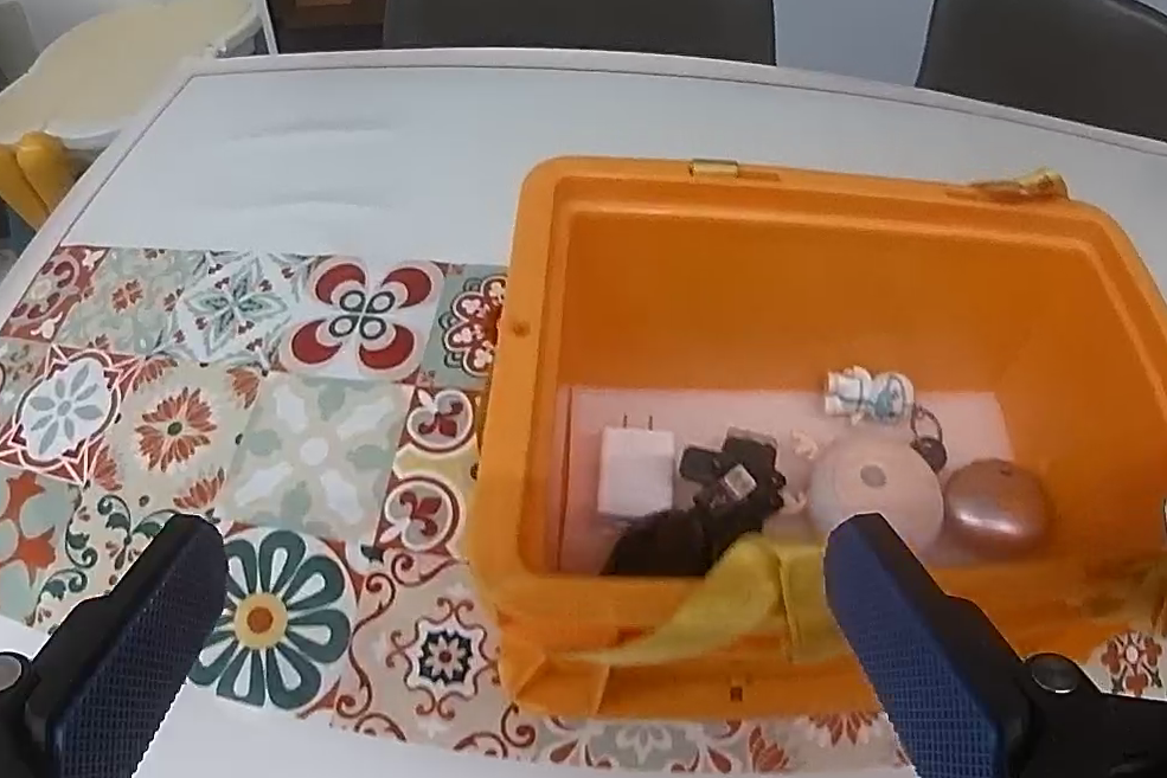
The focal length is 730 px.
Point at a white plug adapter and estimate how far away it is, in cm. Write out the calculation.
Location: (636, 470)
Edge pixels: (598, 473), (674, 478)
Size in the image = √((674 − 598)² + (478 − 473)²) = 76 px
Physical size ≈ 3.5 cm
Depth = focal length × physical size / size in the image = 730 × 3.5 / 76 = 33.6 cm
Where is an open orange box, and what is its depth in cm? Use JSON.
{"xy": [832, 233], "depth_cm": 29.5}
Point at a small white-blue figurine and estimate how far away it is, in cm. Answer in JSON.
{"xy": [867, 393], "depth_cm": 34.7}
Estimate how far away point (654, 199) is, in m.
0.300
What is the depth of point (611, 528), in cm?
32.4
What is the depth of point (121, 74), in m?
1.240
